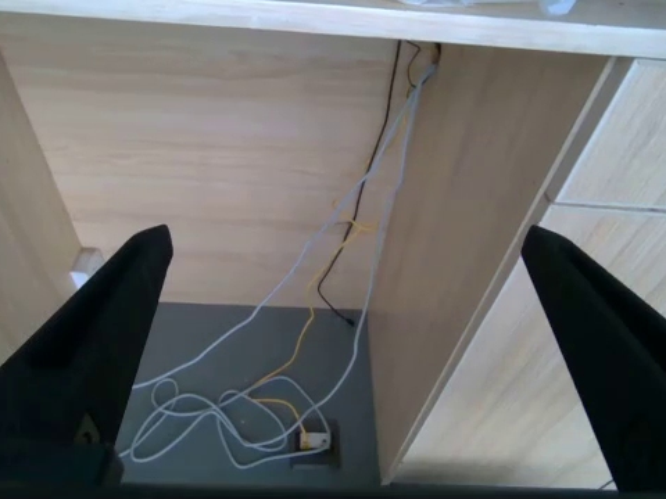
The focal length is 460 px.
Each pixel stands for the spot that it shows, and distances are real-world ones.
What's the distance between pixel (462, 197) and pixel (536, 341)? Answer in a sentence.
The 3D distance between pixel (462, 197) and pixel (536, 341) comes to 19.1 centimetres.

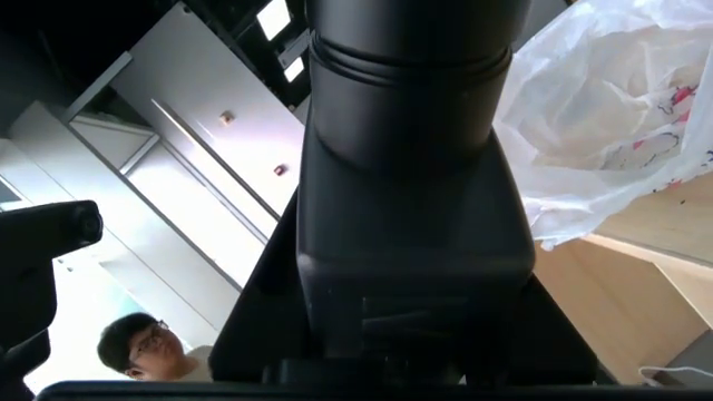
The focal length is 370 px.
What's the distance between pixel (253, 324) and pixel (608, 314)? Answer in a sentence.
The 3D distance between pixel (253, 324) and pixel (608, 314) comes to 139.0 centimetres.

